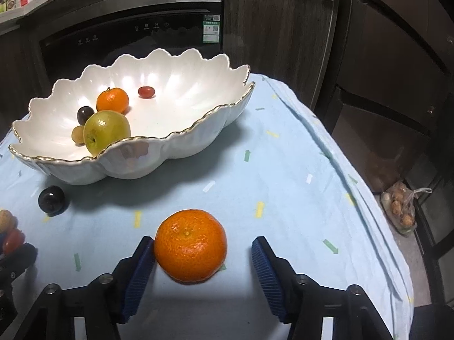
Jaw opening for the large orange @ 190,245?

0.041 meters.

